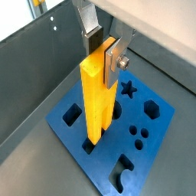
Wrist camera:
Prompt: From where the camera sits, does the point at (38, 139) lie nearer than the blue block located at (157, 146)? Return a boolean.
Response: false

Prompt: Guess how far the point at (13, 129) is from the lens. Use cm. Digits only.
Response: 31.0

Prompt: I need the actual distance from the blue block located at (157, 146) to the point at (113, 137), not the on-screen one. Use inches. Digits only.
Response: 3.8

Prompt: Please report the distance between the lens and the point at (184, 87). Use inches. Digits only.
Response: 15.3

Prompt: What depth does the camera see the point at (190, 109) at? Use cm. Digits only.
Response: 35.7

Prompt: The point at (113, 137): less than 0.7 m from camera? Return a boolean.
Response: true

